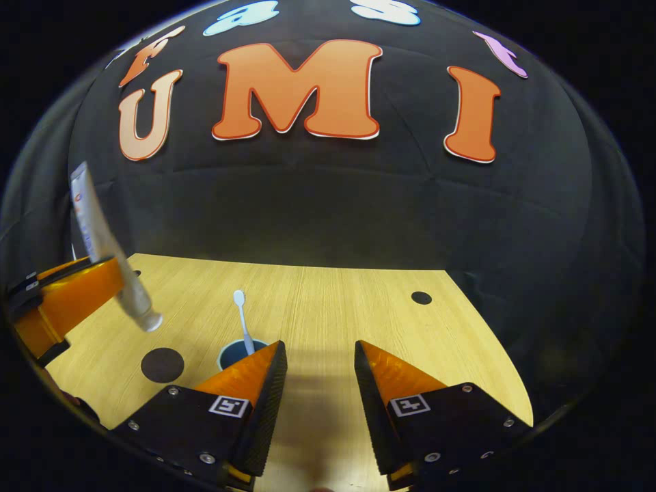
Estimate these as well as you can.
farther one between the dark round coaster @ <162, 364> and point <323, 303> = Point <323, 303>.
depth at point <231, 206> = 505 millimetres.
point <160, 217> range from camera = 521 millimetres.
